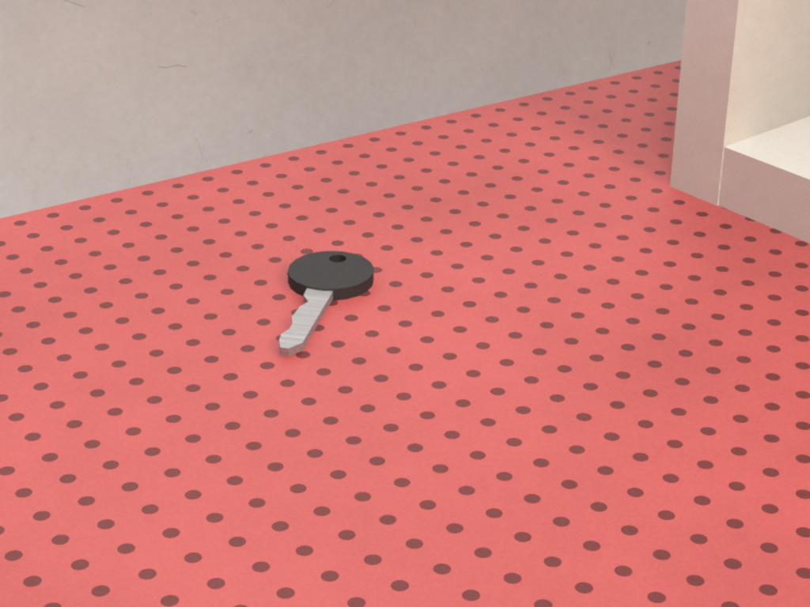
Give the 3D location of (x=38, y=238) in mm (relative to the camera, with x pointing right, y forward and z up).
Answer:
(-87, 390, 16)

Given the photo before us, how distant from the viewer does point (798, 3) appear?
40.0 cm

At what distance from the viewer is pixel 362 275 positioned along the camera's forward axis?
14.44 inches

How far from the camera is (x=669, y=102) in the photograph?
1.555ft

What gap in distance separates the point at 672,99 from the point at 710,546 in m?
0.221

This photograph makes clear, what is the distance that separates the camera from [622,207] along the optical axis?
408 mm

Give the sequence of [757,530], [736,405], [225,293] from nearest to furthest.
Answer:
1. [757,530]
2. [736,405]
3. [225,293]

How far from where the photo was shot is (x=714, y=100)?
399 mm

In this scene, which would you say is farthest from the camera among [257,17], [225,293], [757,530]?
[257,17]

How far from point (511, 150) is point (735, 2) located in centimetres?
8.0

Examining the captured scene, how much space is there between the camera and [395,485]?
0.977 feet

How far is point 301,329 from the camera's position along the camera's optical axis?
1.132 ft

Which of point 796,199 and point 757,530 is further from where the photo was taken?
point 796,199

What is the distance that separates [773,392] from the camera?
12.92 inches

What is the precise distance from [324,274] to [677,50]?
46.6 cm

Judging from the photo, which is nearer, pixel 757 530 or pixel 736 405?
pixel 757 530

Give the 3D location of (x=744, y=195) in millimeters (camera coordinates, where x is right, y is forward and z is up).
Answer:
(84, 402, 27)

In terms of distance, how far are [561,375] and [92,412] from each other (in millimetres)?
94

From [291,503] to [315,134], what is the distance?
1.365 feet

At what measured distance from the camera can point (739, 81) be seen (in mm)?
396

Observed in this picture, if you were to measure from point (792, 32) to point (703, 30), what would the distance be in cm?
2.4

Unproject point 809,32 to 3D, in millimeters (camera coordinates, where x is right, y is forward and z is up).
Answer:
(101, 408, 68)

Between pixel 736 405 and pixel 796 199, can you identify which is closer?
pixel 736 405
